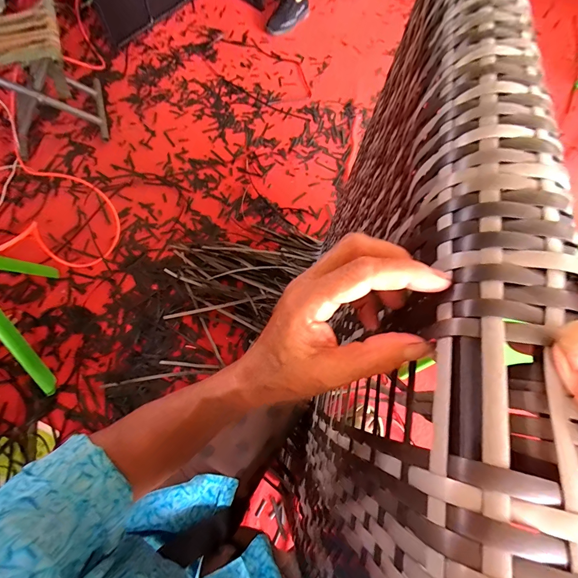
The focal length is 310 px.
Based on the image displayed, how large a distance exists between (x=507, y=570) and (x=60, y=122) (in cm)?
143.3

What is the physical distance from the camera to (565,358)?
138 millimetres

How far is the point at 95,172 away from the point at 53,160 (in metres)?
0.164

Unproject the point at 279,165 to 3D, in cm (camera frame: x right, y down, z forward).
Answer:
(-4.1, -42.1, 107.0)

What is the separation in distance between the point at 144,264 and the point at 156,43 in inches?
38.62

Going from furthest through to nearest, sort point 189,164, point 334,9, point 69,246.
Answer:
point 334,9 → point 189,164 → point 69,246

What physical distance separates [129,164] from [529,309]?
118.0cm

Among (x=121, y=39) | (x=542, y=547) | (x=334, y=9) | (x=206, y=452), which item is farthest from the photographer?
(x=334, y=9)

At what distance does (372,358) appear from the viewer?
6.53 inches

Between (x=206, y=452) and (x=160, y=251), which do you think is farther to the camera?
(x=160, y=251)

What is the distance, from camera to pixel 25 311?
32.50 inches

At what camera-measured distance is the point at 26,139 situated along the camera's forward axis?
987mm

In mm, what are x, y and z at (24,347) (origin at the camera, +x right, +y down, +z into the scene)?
(-639, 142, 684)

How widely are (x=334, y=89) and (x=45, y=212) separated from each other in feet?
3.678

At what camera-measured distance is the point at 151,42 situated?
4.030ft

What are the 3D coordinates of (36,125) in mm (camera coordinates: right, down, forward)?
(-884, -568, 1020)

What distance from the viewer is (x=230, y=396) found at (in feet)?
0.665

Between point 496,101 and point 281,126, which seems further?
point 281,126

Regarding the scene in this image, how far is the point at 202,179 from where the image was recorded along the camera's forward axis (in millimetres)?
1023

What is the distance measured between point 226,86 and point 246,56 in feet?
0.610

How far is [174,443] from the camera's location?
235 mm

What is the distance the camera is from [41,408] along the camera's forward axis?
736 millimetres
